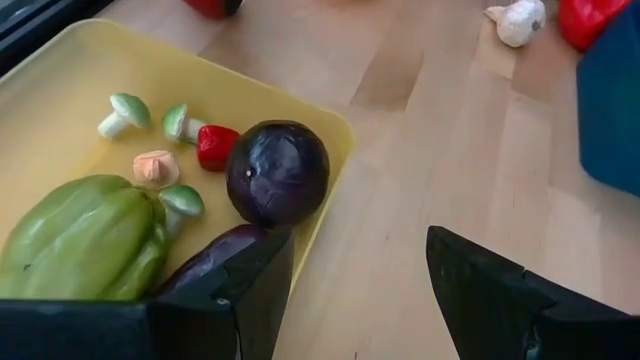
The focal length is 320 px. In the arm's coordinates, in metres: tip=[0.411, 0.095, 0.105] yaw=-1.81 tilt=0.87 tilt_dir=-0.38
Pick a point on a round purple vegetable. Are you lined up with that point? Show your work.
Round purple vegetable: pixel (278, 172)
Going straight down, the gripper lands at: (311, 298)
Gap right in the image ≈ -0.027 m
Gap up in the image ≈ 0.056 m
Image right, in the arm's axes = (cos(yaw), sin(yaw)) = (cos(-1.81), sin(-1.81)) = (-0.237, -0.972)
Image up, in the arm's axes = (-sin(yaw), cos(yaw)) = (0.972, -0.237)
Move = gap right × image right + gap up × image up = -0.027 × (-0.237, -0.972) + 0.056 × (0.972, -0.237) = (0.061, 0.013) m
New position = tip + move = (0.411, 0.095) + (0.061, 0.013) = (0.472, 0.108) m
Distance to move = √(0.061² + 0.013²) = 0.062 m
Lined up (within 0.02 m)? 0.062 ≥ 0.02, so no
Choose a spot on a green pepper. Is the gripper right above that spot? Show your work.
Green pepper: pixel (86, 240)
Going straight down, the gripper lands at: (311, 298)
Gap right in the image ≈ -0.111 m
Gap up in the image ≈ 0.012 m
Image right, in the arm's axes = (cos(yaw), sin(yaw)) = (cos(-1.81), sin(-1.81)) = (-0.237, -0.972)
Image up, in the arm's axes = (-sin(yaw), cos(yaw)) = (0.972, -0.237)
Move = gap right × image right + gap up × image up = -0.111 × (-0.237, -0.972) + 0.012 × (0.972, -0.237) = (0.038, 0.105) m
New position = tip + move = (0.411, 0.095) + (0.038, 0.105) = (0.449, 0.200) m
Distance to move = √(0.038² + 0.105²) = 0.112 m
Lined up (within 0.02 m)? 0.112 ≥ 0.02, so no
